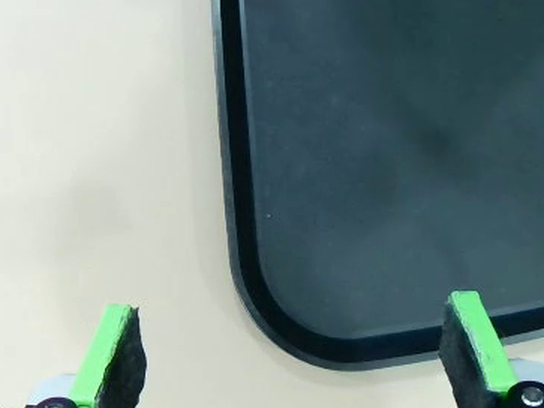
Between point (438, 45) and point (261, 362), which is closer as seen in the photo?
point (261, 362)

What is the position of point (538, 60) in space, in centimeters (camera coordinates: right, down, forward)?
(15.5, -8.1, 28.2)

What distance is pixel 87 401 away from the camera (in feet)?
0.310

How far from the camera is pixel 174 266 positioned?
0.843 ft

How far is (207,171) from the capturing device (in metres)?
0.263

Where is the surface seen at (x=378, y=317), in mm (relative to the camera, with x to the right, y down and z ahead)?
(52, 56, 260)

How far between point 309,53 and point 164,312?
14.8 cm

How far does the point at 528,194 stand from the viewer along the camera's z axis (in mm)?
272

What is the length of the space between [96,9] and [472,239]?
0.760 ft

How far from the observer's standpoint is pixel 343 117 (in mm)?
268

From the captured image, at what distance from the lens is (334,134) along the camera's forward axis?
26.6cm

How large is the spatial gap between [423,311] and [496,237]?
0.183 feet

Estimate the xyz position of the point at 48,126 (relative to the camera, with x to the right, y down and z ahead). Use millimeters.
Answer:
(-114, -38, 258)

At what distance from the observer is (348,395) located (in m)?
0.257

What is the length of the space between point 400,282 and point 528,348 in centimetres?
8.6

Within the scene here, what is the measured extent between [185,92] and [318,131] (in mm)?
70

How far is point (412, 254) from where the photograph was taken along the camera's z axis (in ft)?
0.866

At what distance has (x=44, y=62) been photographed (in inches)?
10.29

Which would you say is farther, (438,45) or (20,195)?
(438,45)

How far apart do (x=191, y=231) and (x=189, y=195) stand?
0.017 metres
